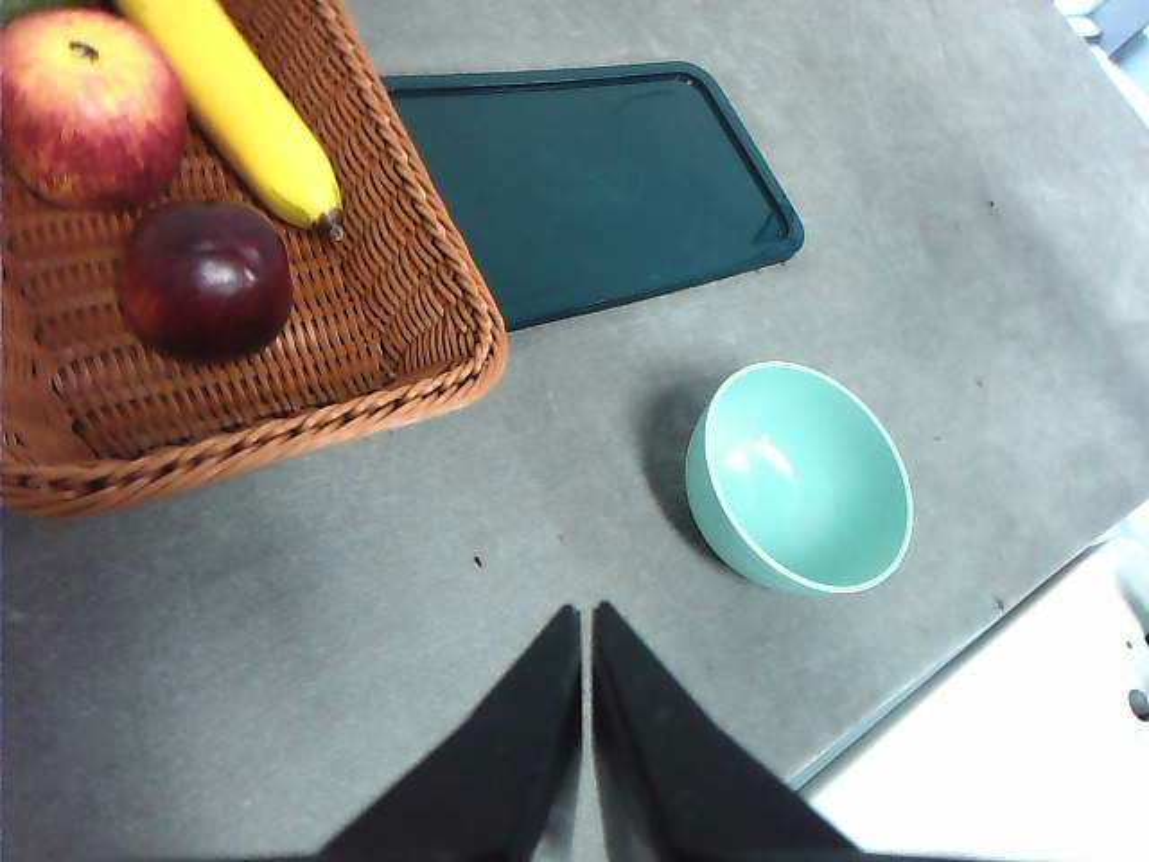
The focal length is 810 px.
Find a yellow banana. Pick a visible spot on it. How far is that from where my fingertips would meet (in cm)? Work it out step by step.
Where the fingertips would meet: at (594, 627), depth ≈ 12.3 cm
Yellow banana: at (239, 106), depth ≈ 35.4 cm
Forward = object depth - fingertip depth = 35.4 - 12.3 = 23.1 cm
Right of the fingertips ≈ -15.1 cm
Down from the fingertips ≈ -17.0 cm
Distance = √(forward² + right² + down²) = √(23.1² + (-15.1)² + (-17.0)²) = 32.4 cm
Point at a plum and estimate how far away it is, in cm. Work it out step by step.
Position in the image: (207, 277)
Edge pixels: (198, 202), (211, 362)
Apparent span = √((211 - 198)² + (362 - 202)²) = 161 px
Physical span ≈ 6.1 cm
Depth = focal length × physical span / apparent span = 810 × 6.1 / 161 = 30.7 cm
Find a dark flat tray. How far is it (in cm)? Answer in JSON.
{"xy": [584, 180], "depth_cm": 49.1}
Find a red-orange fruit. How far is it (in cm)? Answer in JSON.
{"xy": [88, 106], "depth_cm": 29.9}
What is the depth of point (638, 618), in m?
0.39
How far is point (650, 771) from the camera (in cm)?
7.8
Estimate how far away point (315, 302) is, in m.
0.38
